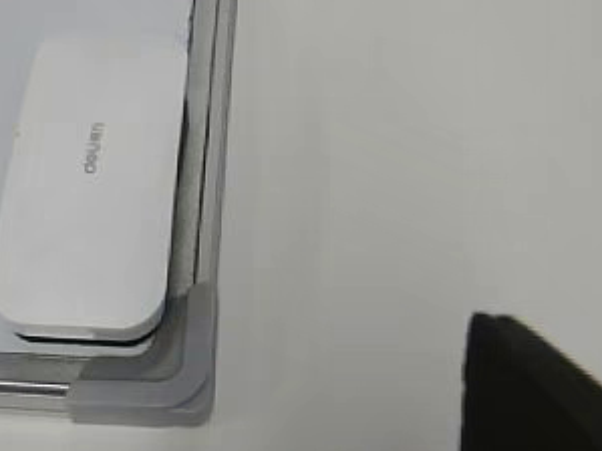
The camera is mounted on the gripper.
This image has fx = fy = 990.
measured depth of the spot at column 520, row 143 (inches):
16.0
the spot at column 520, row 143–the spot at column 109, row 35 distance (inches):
7.0
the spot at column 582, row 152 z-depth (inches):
15.9
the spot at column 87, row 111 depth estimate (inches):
14.2
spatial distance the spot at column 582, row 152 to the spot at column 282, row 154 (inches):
4.7
